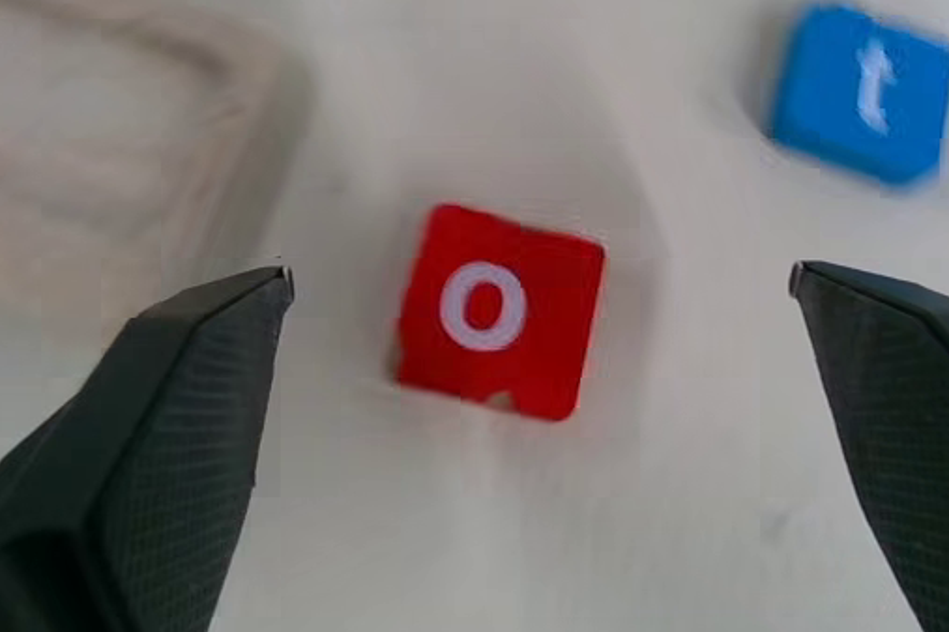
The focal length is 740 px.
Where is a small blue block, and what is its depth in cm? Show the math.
Location: (867, 86)
Endpoints: (784, 66), (944, 121)
Span in the image = √((944 - 784)² + (121 - 66)²) = 169 px
Physical span ≈ 3.2 cm
Distance from the camera = focal length × physical span / span in the image = 740 × 3.2 / 169 = 14.0 cm
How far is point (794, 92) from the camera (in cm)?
14.4
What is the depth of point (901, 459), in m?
0.079
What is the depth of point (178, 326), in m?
0.074
